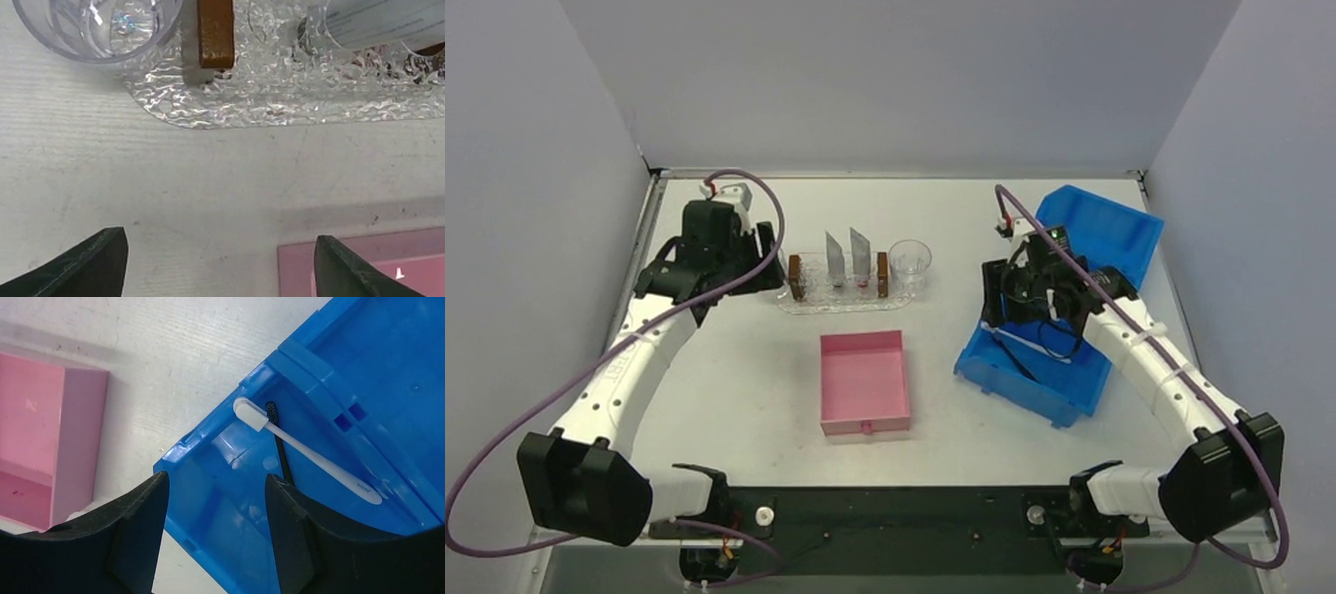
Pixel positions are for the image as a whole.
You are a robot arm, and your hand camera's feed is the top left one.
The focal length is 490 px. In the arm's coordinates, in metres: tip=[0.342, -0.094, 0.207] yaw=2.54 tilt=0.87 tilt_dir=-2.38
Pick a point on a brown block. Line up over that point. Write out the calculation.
Brown block: at (213, 9)
Spot straight below the gripper: (166, 199)
Offset right in the image: about 0.017 m
Offset up in the image: about 0.104 m
Image right, in the arm's axes = (cos(yaw), sin(yaw)) = (cos(2.54), sin(2.54)) = (-0.824, 0.566)
Image up, in the arm's axes = (-sin(yaw), cos(yaw)) = (-0.566, -0.824)
Move = offset right * image right + offset up * image up = 0.017 * (-0.824, 0.566) + 0.104 * (-0.566, -0.824) = (-0.073, -0.076) m
New position = tip + move = (0.342, -0.094) + (-0.073, -0.076) = (0.269, -0.170) m
Distance to move = sqrt((-0.073)^2 + (-0.076)^2) = 0.105 m
Already lined up (within 0.02 m)? 0.105 >= 0.02, so no
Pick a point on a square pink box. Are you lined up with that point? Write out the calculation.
Square pink box: at (425, 278)
Spot straight below the gripper: (166, 199)
Offset right in the image: about 0.201 m
Offset up in the image: about -0.065 m
Image right, in the arm's axes = (cos(yaw), sin(yaw)) = (cos(2.54), sin(2.54)) = (-0.824, 0.566)
Image up, in the arm's axes = (-sin(yaw), cos(yaw)) = (-0.566, -0.824)
Move = offset right * image right + offset up * image up = 0.201 * (-0.824, 0.566) + (-0.065) * (-0.566, -0.824) = (-0.129, 0.167) m
New position = tip + move = (0.342, -0.094) + (-0.129, 0.167) = (0.213, 0.073) m
Distance to move = sqrt((-0.129)^2 + 0.167^2) = 0.211 m
Lined up (within 0.02 m)? 0.211 >= 0.02, so no
